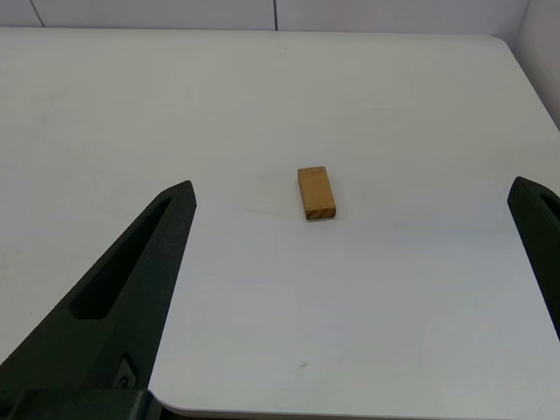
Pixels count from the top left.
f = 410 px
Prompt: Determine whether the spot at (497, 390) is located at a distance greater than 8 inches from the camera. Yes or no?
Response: Yes

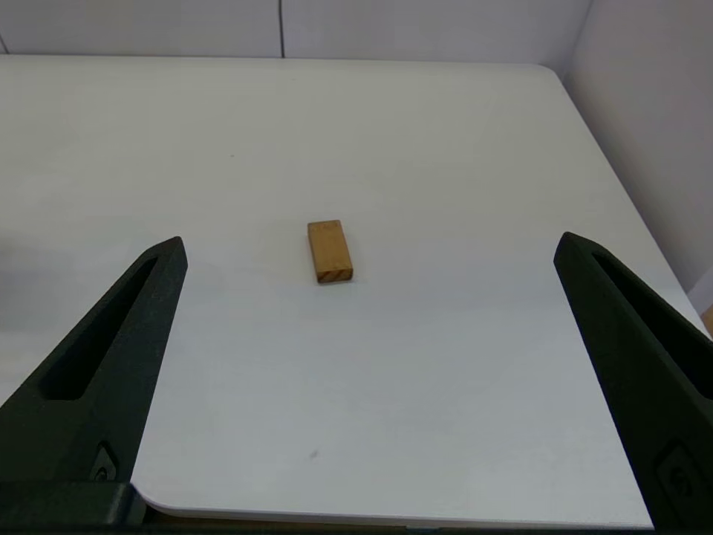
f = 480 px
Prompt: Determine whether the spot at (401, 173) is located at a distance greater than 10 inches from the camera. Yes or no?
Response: Yes

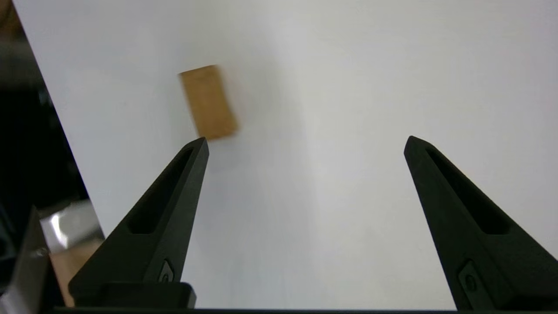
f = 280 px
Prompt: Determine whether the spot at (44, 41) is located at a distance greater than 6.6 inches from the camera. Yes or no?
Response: Yes

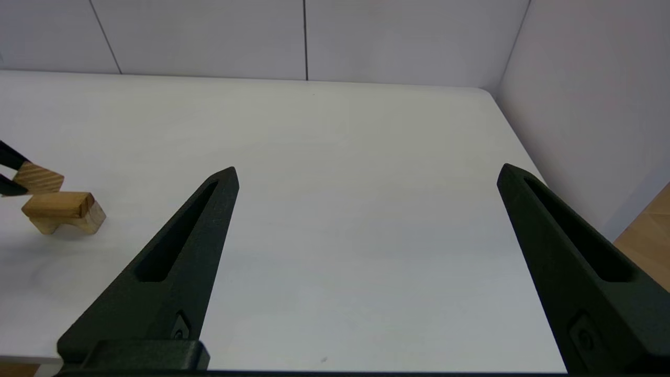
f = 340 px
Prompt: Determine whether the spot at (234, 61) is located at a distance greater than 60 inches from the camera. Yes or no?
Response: No

